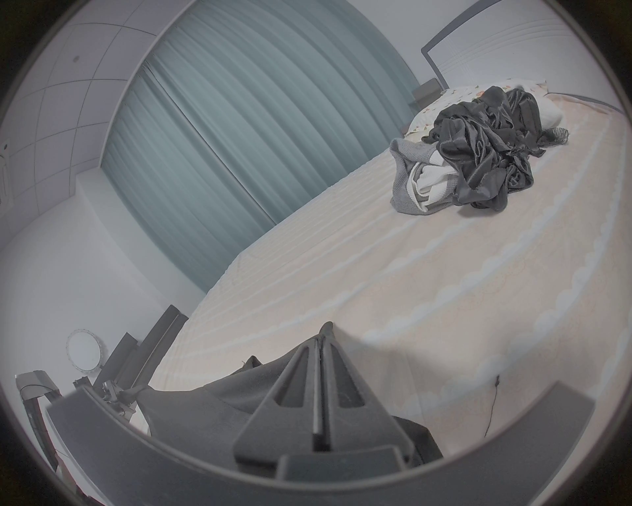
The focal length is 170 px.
Roughly how far is pixel x=339, y=275 from pixel x=243, y=245 in the actual scene in centimetres? -> That's roughly 171.7 cm.
If you measured straight from pixel x=454, y=203 to pixel x=429, y=174 with a ruler, what would you get in centimetres? -> Estimated: 6.8 cm.
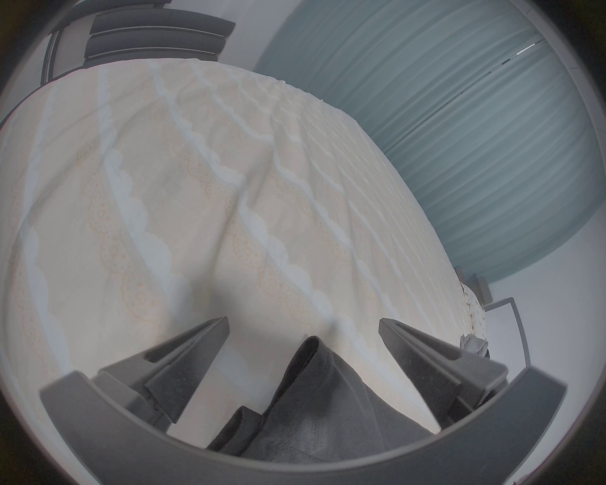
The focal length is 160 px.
Roughly how far is pixel x=198, y=288 from pixel x=375, y=201 in the actual scene in centimetres? -> That's roughly 32.9 cm.
If you measured straight from pixel x=440, y=186 to pixel x=258, y=221 with a ruler, what would you get in centimetres? -> Estimated: 159.6 cm.
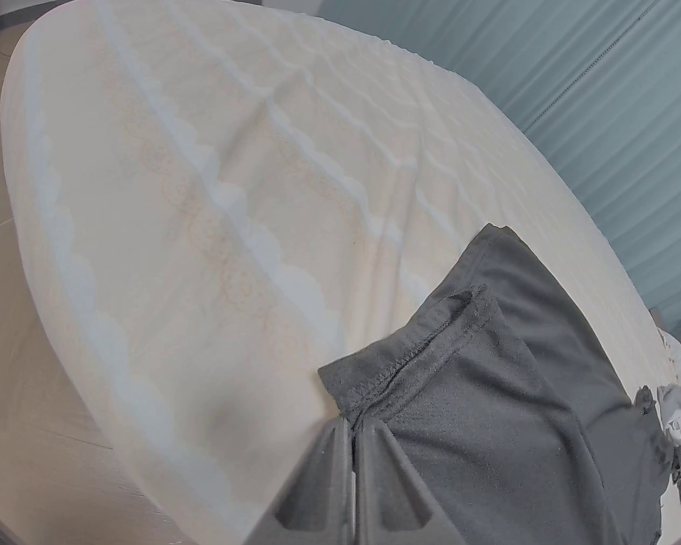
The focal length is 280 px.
Roughly how far is pixel x=127, y=164 from pixel x=419, y=344 in the actual scene in centimetres? -> That's roughly 16.6 cm.
If you measured straight from pixel x=590, y=262 to pixel x=111, y=369 with a ruler, what would you get in centimetres? -> Estimated: 72.7 cm.
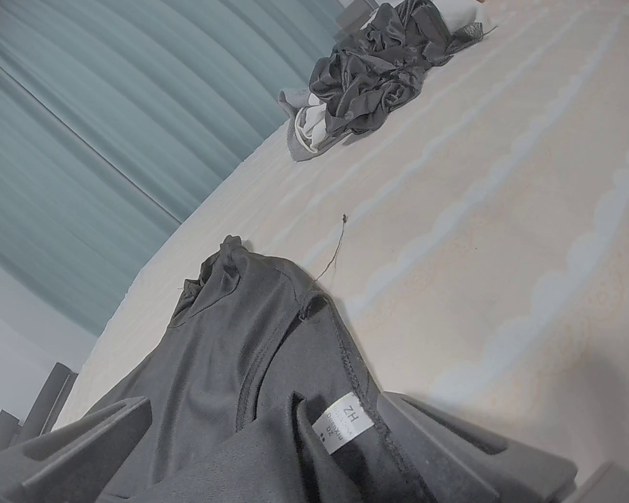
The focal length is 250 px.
Roughly how far is pixel x=36, y=181 from pixel x=85, y=148 in the actual scene in centimetres? -> That's roughly 51.8 cm.
If you measured straight from pixel x=240, y=116 to pixel x=187, y=132 with a ruler, what would you get in centimetres? -> Estimated: 34.2 cm.
